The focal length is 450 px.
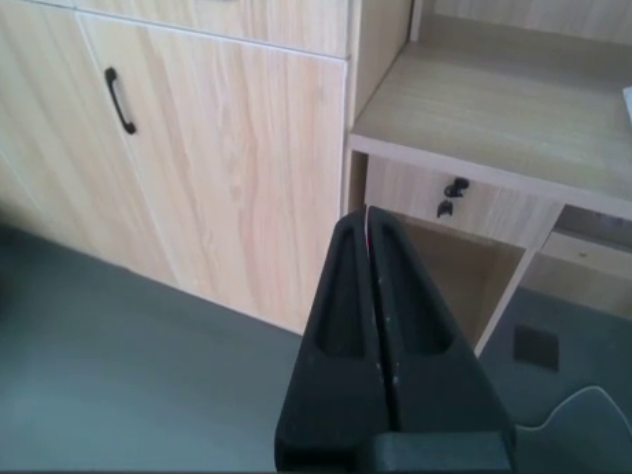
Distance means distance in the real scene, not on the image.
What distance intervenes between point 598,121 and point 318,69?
0.378 meters

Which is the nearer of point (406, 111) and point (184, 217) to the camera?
point (406, 111)

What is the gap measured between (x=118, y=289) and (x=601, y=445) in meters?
1.088

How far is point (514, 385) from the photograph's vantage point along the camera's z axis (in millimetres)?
940

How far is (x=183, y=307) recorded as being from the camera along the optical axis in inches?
41.43

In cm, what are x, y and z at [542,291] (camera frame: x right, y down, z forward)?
(55.0, 13.3, 108.4)

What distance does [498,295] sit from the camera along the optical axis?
29.12 inches

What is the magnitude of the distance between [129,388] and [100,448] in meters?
0.120

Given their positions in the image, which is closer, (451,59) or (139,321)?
(451,59)

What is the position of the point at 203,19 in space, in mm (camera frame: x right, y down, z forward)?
(-133, -257, 538)

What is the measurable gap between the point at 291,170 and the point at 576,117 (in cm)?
39.2

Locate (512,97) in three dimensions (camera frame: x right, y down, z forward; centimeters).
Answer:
(27.3, -19.3, 62.6)

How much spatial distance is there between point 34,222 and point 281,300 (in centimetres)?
63.3

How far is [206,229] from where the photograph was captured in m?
0.823

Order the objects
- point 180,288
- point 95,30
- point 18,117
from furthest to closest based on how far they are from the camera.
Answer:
1. point 180,288
2. point 18,117
3. point 95,30

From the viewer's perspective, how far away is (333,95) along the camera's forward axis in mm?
545

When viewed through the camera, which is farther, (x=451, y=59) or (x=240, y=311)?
(x=240, y=311)

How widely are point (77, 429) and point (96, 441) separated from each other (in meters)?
0.050

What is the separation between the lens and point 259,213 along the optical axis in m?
0.739

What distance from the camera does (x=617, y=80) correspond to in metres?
0.654

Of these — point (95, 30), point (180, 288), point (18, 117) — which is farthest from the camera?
point (180, 288)

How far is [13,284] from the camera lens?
1089mm

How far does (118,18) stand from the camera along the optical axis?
0.579 metres
